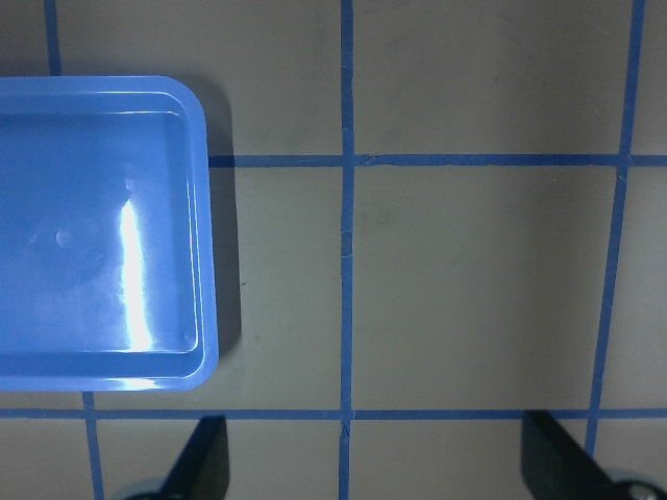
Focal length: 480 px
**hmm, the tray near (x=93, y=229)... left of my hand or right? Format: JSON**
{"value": "left"}

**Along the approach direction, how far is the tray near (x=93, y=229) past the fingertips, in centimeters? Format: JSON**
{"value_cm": 28}

